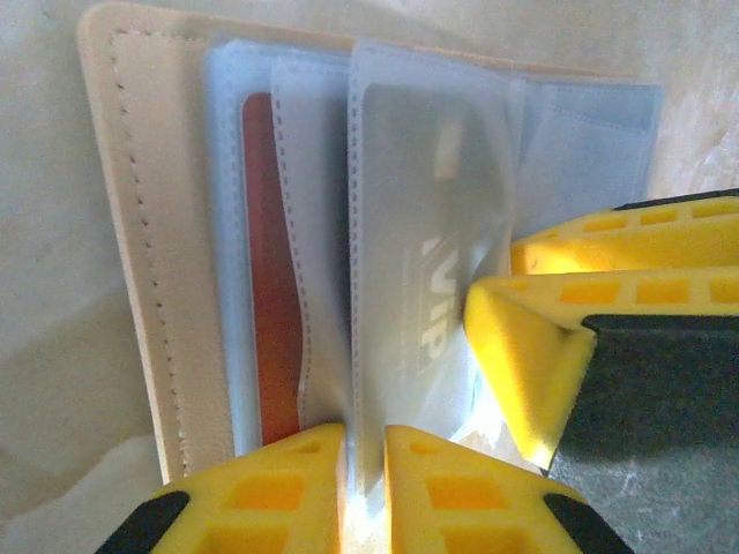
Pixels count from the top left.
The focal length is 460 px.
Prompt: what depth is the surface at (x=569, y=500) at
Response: 62 millimeters

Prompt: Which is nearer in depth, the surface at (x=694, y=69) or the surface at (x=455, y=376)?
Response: The surface at (x=455, y=376)

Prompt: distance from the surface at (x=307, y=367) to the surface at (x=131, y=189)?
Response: 42 millimeters

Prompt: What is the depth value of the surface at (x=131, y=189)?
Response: 67 millimeters

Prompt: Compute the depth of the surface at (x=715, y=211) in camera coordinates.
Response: 108 millimeters

